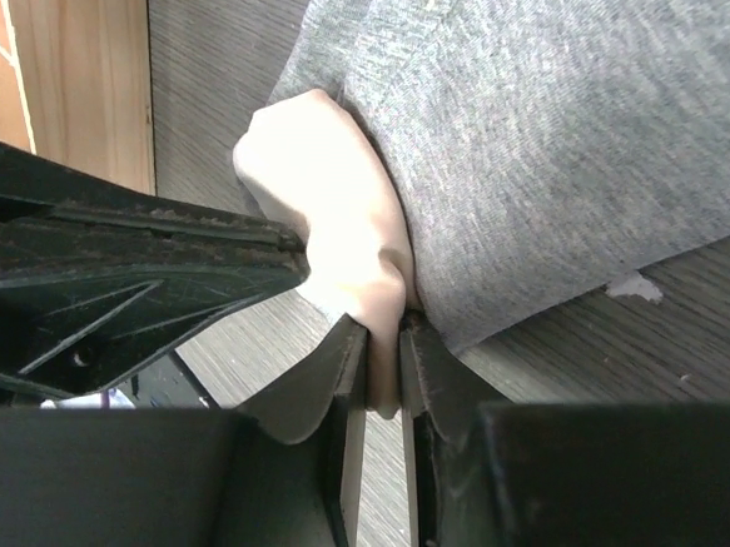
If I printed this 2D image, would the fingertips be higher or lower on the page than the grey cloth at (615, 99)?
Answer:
Lower
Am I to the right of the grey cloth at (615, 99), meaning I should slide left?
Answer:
No
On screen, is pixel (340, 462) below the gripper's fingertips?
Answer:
Yes
